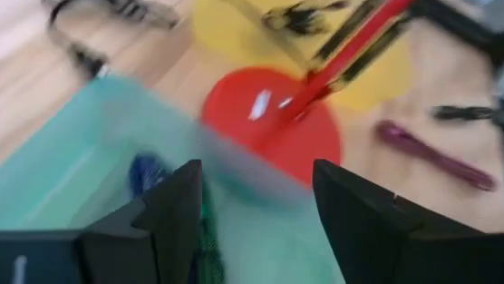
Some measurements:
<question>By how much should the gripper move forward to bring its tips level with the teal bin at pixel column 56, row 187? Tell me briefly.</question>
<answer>Still 0.095 m.</answer>
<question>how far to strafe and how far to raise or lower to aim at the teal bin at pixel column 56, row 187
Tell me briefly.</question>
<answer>The move is 0.145 m left and 0.066 m down.</answer>
